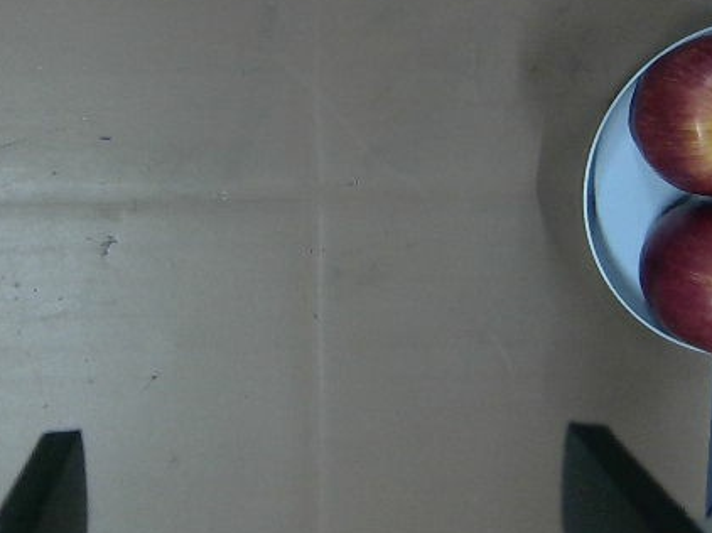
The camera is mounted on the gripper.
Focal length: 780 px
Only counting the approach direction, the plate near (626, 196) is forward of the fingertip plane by 0.272 m.
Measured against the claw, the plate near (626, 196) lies right.
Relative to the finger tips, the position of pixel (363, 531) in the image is lower.
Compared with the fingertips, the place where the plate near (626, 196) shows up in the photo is higher.
